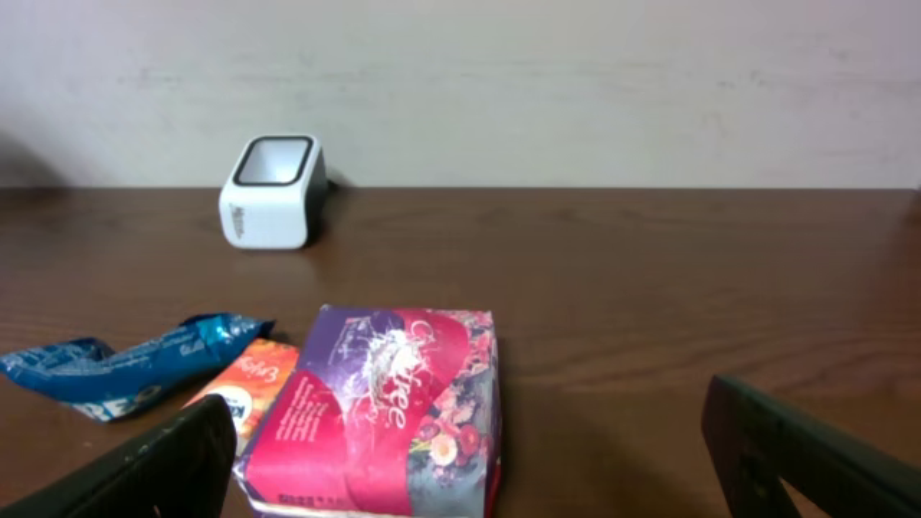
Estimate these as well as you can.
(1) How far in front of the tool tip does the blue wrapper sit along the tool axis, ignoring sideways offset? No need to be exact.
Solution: 6 in.
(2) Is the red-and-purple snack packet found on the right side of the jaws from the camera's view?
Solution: No.
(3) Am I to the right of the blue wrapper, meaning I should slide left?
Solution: Yes.
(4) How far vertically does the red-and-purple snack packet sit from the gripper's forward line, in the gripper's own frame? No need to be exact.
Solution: 4 in down.
